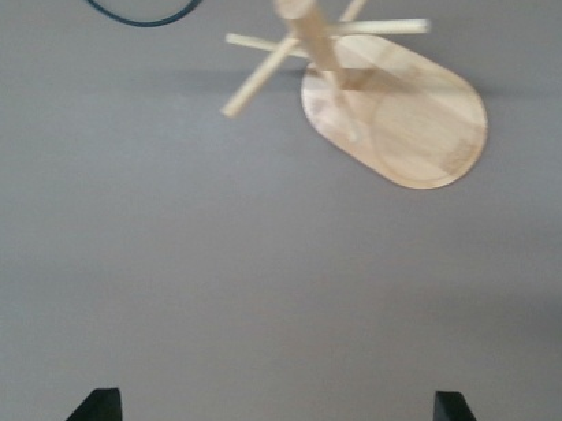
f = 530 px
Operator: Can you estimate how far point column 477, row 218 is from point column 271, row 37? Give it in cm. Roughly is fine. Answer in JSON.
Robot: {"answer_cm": 32}
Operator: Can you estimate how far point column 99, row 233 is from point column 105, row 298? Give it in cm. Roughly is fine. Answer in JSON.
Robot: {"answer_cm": 9}
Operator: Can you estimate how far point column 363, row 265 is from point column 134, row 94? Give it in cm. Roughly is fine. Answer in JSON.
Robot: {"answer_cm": 35}
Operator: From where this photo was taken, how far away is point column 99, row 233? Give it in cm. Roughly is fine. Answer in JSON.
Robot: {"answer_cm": 69}
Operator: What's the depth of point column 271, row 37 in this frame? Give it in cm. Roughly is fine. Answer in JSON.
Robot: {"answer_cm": 63}
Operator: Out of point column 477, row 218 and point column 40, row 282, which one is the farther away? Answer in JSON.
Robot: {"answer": "point column 40, row 282"}
